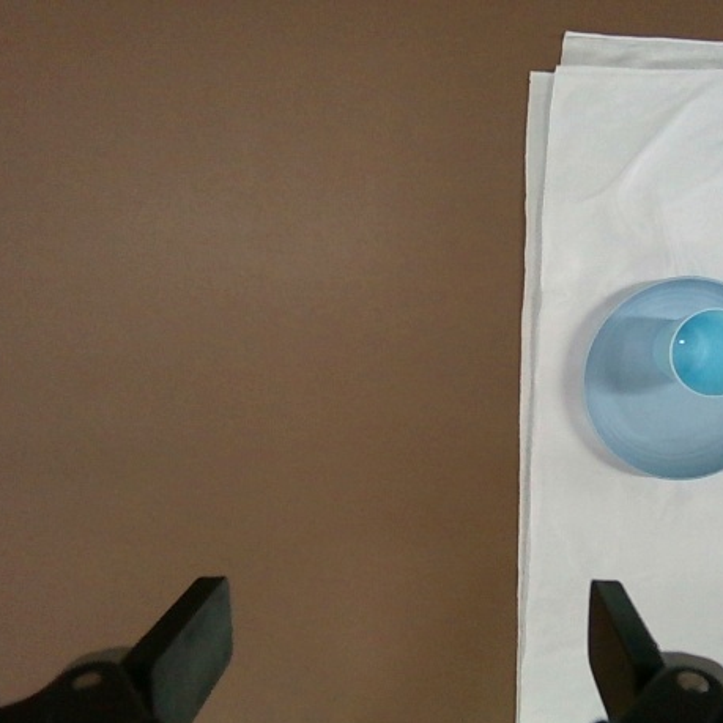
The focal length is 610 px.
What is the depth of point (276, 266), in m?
0.60
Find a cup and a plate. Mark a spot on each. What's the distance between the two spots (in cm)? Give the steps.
Cup: pixel (714, 352), depth ≈ 58.3 cm
Plate: pixel (640, 416), depth ≈ 61.0 cm
Offset across the image ≈ 8.9 cm
Depth offset = 61.0 - 58.3 = 2.7 cm
Total distance = √(offset across the image² + depth offset²) = √(8.9² + 2.7²) = 9.3 cm
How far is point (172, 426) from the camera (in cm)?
62.6
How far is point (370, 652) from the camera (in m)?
0.65
